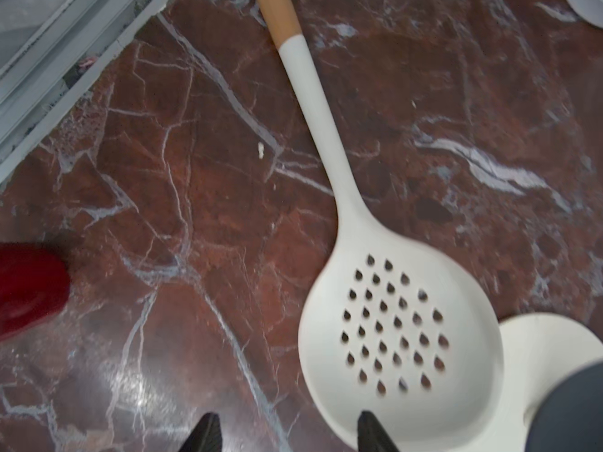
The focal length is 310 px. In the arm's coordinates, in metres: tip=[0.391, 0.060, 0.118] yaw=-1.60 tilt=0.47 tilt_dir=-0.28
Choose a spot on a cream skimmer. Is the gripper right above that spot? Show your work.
Cream skimmer: pixel (395, 345)
Where the gripper would land: (271, 337)
Gap right in the picture ≈ 0.072 m
Gap up in the picture ≈ 0.000 m
Picture right, in the arm's axes = (cos(yaw), sin(yaw)) = (cos(-1.60), sin(-1.60)) = (-0.029, -1.000)
Picture up, in the arm's axes = (-sin(yaw), cos(yaw)) = (1.000, -0.029)
Move = gap right * picture right + gap up * picture up = 0.072 * (-0.029, -1.000) + 0.000 * (1.000, -0.029) = (-0.002, -0.072) m
Target = tip + move = (0.391, 0.060) + (-0.002, -0.072) = (0.389, -0.012) m
Length of the move = sqrt((-0.002)^2 + (-0.072)^2) = 0.072 m
Lined up (within 0.02 m)? 0.072 >= 0.02, so no
